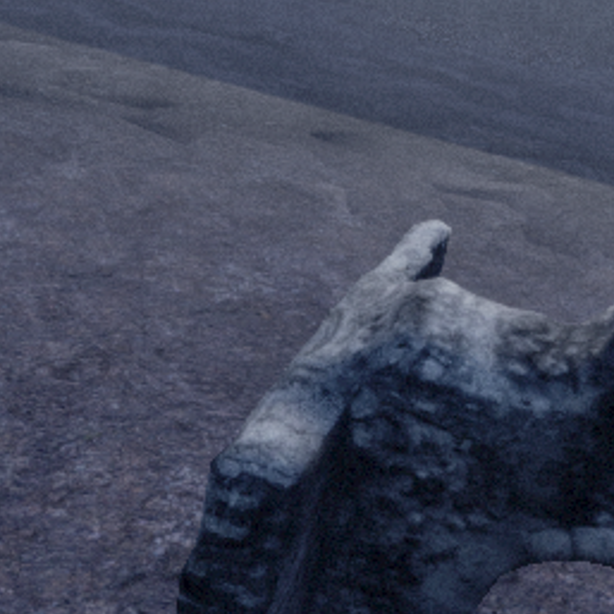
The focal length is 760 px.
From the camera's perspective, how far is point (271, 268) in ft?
27.0

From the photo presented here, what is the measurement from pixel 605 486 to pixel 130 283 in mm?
5352

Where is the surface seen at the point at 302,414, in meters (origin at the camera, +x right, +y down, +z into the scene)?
(-0.02, 0.44, 3.03)

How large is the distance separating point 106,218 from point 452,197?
16.3ft

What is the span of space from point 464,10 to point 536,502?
2399cm

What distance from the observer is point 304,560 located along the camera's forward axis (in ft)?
10.7

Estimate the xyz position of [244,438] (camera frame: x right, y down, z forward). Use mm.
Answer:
(-233, 508, 2849)

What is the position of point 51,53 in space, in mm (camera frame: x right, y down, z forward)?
(-4274, -4016, 14185)

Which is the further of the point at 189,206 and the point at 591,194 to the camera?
the point at 591,194

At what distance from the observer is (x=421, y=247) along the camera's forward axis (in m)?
4.75

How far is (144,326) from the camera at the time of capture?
22.3 ft

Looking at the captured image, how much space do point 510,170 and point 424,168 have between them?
1613 mm

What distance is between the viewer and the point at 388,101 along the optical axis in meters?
15.4

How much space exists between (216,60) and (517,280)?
29.4 feet

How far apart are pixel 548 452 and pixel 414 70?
16.3 metres

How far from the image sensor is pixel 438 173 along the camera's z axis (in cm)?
1211

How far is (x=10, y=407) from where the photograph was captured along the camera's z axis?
547cm

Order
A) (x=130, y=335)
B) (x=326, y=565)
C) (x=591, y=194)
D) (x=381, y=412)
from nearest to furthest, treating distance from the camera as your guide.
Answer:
(x=381, y=412) → (x=326, y=565) → (x=130, y=335) → (x=591, y=194)

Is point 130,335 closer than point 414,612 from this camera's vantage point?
No

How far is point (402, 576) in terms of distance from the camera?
11.8ft

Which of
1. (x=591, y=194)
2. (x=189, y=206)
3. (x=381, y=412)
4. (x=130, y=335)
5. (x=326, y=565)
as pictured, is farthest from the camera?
(x=591, y=194)

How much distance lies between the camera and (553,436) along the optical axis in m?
2.99
